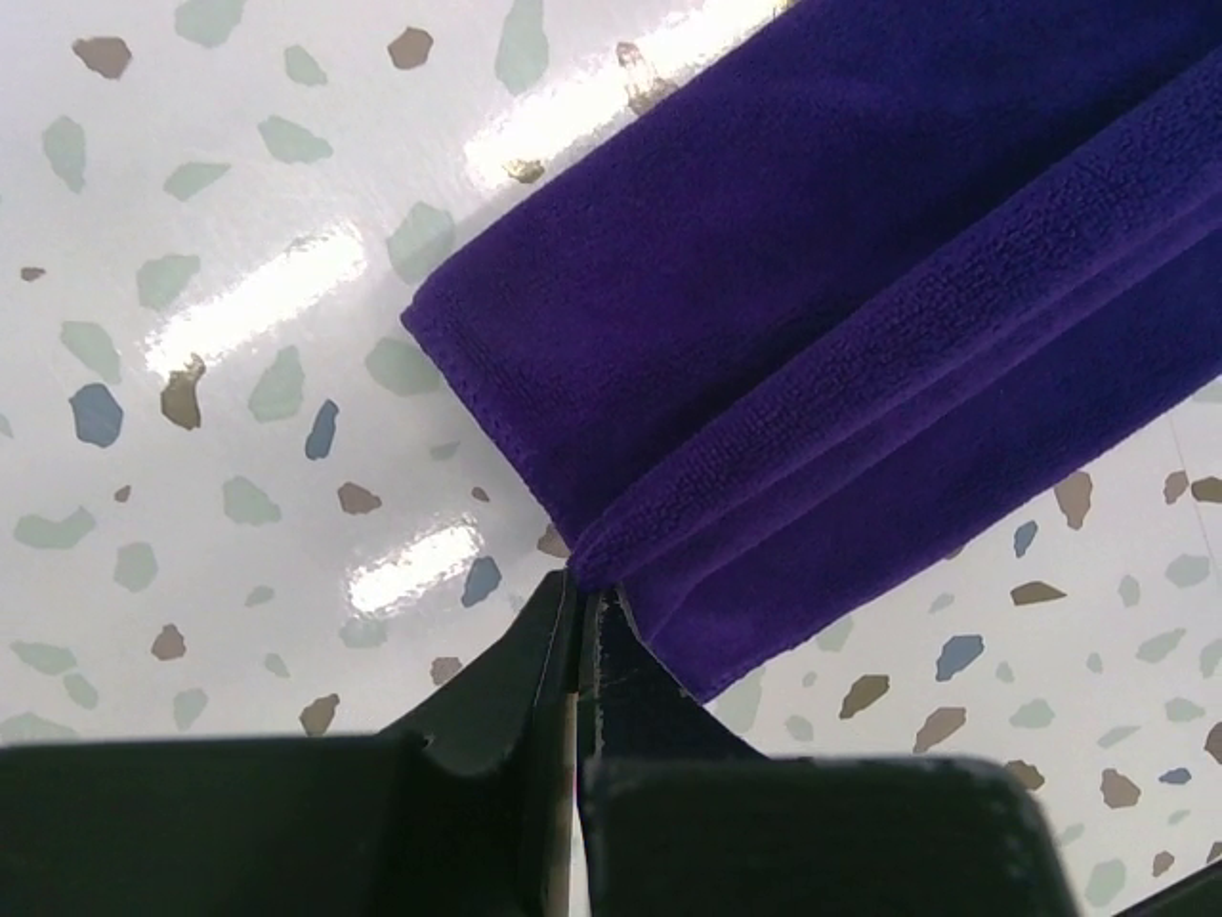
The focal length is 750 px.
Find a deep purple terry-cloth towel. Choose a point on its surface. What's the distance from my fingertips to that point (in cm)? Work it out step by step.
Where the fingertips would meet: pixel (582, 587), depth ≈ 14.8 cm
Deep purple terry-cloth towel: pixel (1003, 281), depth ≈ 14.9 cm
Forward = object depth - fingertip depth = 14.9 - 14.8 = 0.1 cm
Right of the fingertips ≈ 8.5 cm
Down from the fingertips ≈ -6.1 cm
Total distance = √(forward² + right² + down²) = √(0.1² + 8.5² + (-6.1)²) = 10.5 cm
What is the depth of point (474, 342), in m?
0.179
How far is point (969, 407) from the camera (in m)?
0.195
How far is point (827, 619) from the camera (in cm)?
21.5
